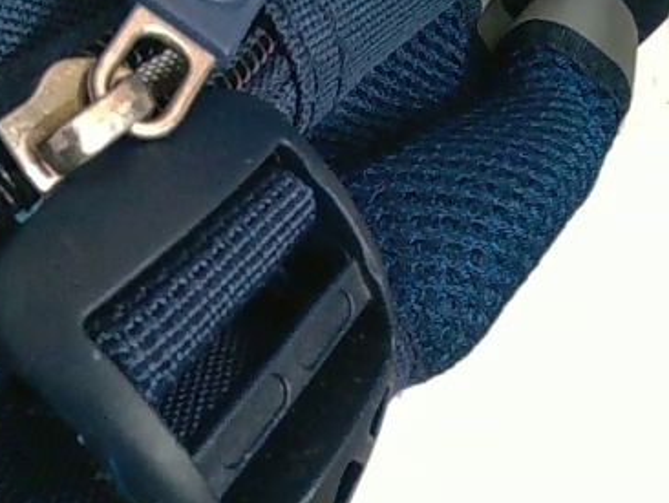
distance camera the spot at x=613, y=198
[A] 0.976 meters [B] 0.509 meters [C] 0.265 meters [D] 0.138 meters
C
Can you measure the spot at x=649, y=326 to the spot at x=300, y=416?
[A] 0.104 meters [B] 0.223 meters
B
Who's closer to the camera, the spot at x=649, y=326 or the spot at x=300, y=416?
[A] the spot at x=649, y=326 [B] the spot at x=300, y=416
B
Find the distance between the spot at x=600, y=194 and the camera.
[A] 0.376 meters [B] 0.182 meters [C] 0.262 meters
C
